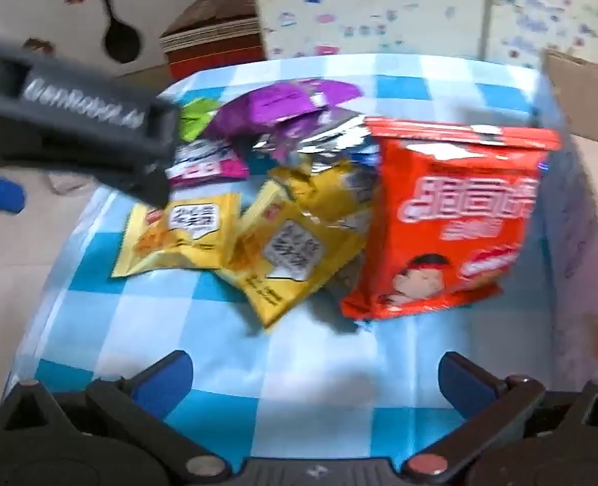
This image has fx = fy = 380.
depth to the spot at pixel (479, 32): 13.9 inches
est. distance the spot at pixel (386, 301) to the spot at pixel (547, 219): 5.6 inches
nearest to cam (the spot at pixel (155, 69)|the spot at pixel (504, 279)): The spot at pixel (504, 279)
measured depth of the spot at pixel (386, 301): 6.5 inches
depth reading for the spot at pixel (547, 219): 8.4 inches
